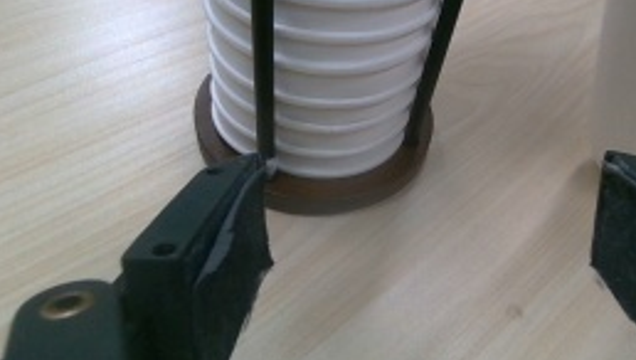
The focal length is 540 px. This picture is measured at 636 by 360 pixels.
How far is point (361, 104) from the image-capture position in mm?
188

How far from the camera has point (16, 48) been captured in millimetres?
275

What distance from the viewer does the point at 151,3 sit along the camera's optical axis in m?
0.31

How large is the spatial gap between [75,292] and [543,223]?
196 millimetres

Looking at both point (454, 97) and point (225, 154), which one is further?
point (454, 97)

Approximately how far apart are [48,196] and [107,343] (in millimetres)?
174

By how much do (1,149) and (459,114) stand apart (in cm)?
20.4

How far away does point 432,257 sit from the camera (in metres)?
0.21

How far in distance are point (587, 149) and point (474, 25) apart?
0.11 meters

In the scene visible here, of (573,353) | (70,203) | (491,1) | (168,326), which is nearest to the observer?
(168,326)

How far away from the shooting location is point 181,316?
0.241ft

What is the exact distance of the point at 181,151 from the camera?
239 millimetres

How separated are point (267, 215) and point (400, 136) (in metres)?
0.06

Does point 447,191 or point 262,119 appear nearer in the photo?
point 262,119

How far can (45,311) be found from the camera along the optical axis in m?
0.07

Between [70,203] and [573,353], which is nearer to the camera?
[573,353]

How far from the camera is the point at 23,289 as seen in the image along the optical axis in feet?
0.64

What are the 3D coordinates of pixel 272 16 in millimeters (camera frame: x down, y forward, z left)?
(-48, 155, 13)

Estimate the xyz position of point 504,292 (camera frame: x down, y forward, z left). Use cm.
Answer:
(4.3, 20.2, -7.2)

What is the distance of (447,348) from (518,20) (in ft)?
0.74

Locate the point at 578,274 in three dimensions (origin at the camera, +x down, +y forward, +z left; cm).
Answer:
(3.9, 20.8, -10.6)

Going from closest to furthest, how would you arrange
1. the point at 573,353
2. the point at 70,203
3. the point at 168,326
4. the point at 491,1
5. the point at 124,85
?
the point at 168,326, the point at 573,353, the point at 70,203, the point at 124,85, the point at 491,1

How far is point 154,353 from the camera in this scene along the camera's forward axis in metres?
0.07
